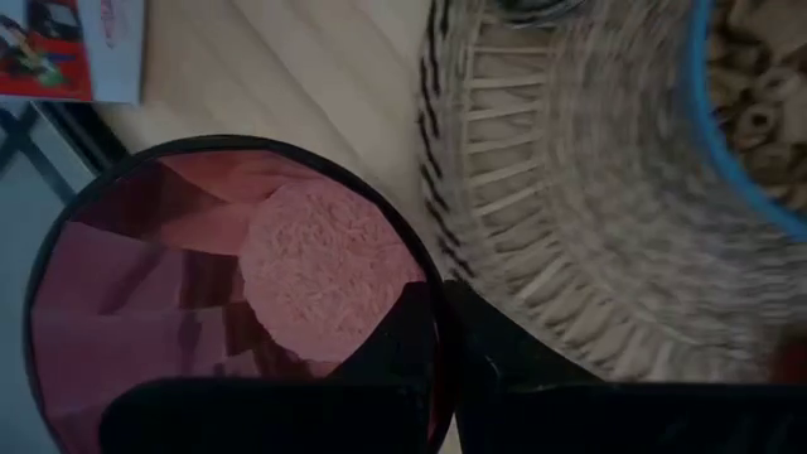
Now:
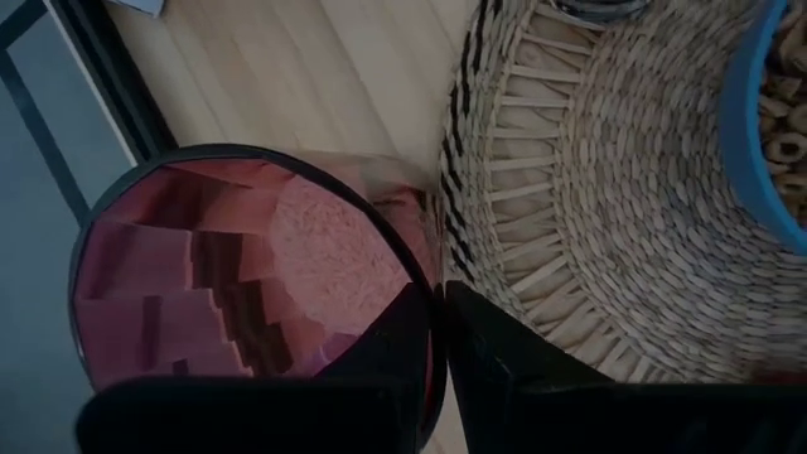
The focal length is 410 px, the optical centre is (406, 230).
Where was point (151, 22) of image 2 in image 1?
[135, 112]
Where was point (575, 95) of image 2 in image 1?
[541, 95]
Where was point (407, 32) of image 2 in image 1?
[366, 69]
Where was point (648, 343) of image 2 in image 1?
[666, 326]
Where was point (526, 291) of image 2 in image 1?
[533, 296]
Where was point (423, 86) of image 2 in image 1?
[391, 118]
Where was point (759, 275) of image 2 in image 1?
[765, 240]
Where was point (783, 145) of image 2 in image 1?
[753, 117]
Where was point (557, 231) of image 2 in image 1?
[552, 232]
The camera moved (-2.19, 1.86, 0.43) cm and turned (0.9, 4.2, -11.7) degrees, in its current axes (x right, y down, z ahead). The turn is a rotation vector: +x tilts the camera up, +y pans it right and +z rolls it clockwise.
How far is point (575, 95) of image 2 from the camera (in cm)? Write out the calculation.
Match in image 1: (541, 95)
Lens distortion: small
Corrected for the turn = (541, 95) rotated by (-0.9, -4.2, 11.7) degrees = (531, 131)
Shift in x = 531 - 575 = -44 px
Pixels from centre = 531 - 406 = 125 px
Depth = (focal length × move right - pixels from centre × move ahead) / shift = (410 × (-2.19) - 125 × 0.43) / (-44) = (-897.9 - 53.75) / (-44) = -951.65 / (-44) = 21.6 cm
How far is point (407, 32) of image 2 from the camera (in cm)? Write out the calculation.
Match in image 1: (366, 69)
Lens distortion: small
Corrected for the turn = (366, 69) rotated by (-0.9, -4.2, 11.7) degrees = (369, 67)
Shift in x = 369 - 407 = -38 px
Pixels from centre = 369 - 406 = -37 px
Depth = (focal length × move right - pixels from centre × move ahead) / shift = (410 × (-2.19) - (-37) × 0.43) / (-38) = (-897.9 - (-15.91)) / (-38) = -881.99 / (-38) = 23.2 cm
